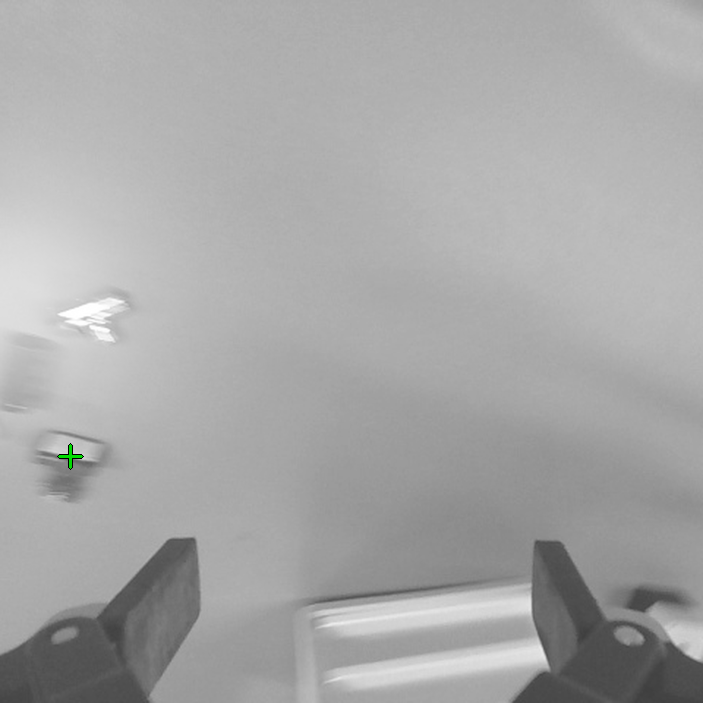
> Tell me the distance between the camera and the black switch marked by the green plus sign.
48.4 cm
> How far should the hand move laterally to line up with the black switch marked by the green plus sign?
27.4 cm to the left
